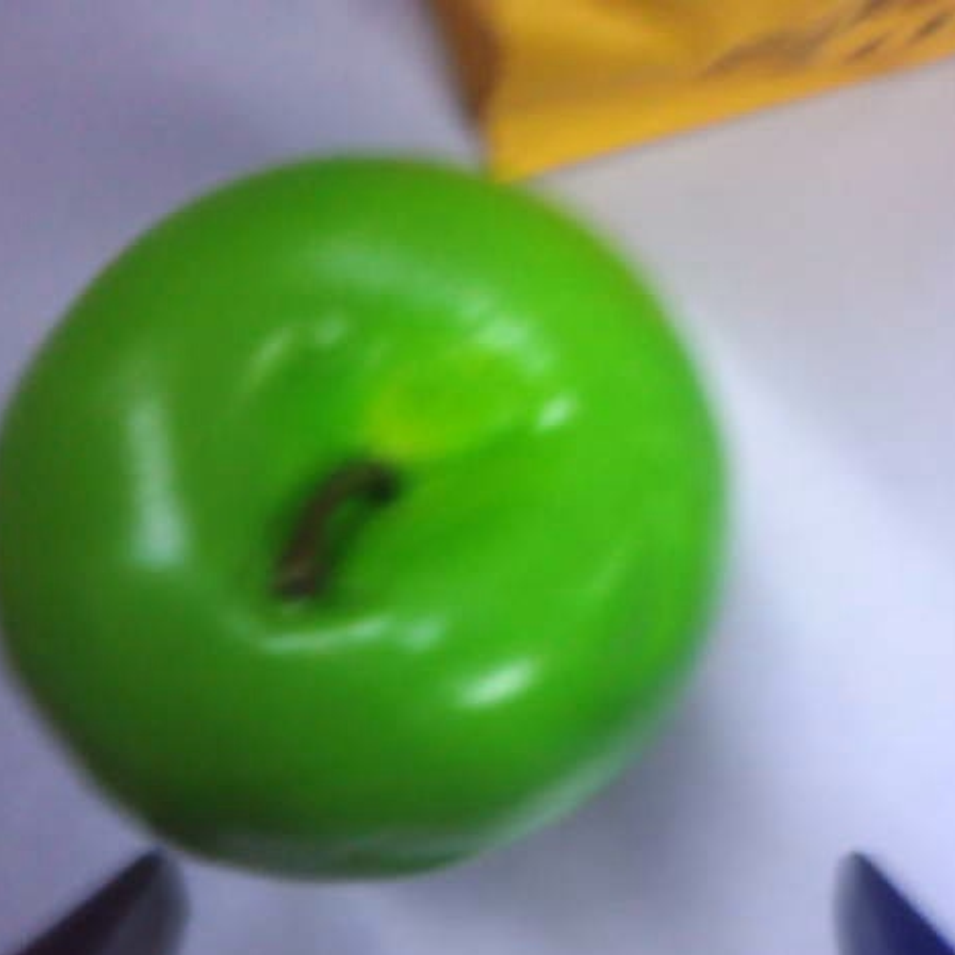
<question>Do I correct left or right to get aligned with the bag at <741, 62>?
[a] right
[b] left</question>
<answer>a</answer>
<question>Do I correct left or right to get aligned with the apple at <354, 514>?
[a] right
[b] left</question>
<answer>b</answer>
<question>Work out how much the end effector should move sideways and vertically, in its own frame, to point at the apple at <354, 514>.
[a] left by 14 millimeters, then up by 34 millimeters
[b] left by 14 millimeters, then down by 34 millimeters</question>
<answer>a</answer>
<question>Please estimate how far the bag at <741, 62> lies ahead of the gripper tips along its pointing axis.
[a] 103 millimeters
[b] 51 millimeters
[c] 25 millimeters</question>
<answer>a</answer>
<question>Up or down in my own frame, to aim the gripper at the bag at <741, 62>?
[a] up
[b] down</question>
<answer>a</answer>
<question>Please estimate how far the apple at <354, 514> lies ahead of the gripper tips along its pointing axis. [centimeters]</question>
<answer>1.3 centimeters</answer>
